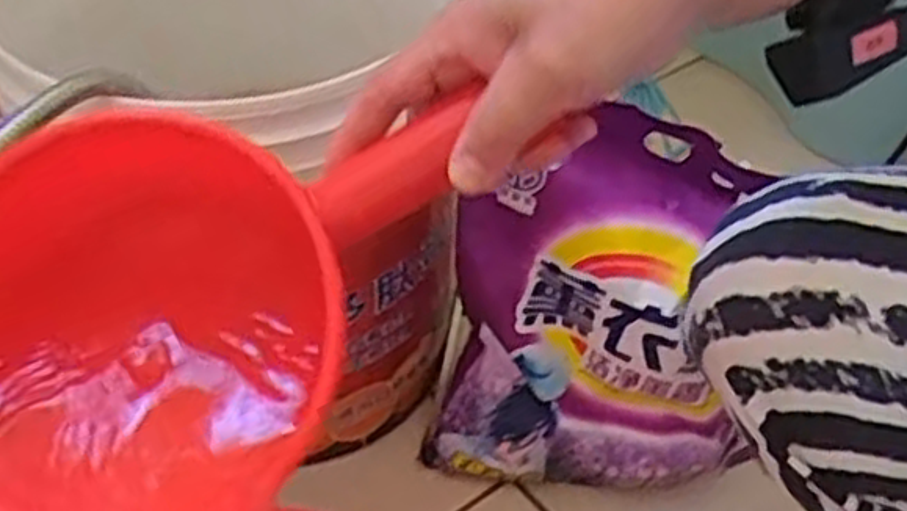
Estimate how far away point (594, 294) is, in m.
0.70
